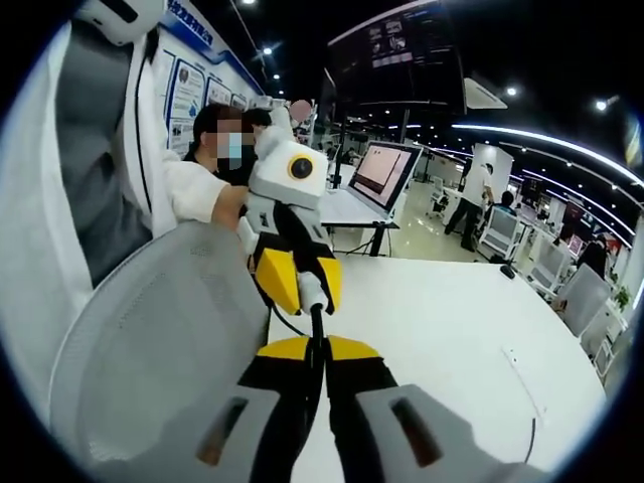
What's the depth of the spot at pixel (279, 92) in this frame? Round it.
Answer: 153 in or so.
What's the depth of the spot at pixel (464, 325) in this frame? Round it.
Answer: 17 in or so.
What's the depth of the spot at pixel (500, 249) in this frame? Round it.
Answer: 73 in or so.
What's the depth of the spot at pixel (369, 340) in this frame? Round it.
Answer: 15 in or so.
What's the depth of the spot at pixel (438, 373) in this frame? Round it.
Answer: 12 in or so.
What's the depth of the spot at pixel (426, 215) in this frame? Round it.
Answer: 166 in or so.
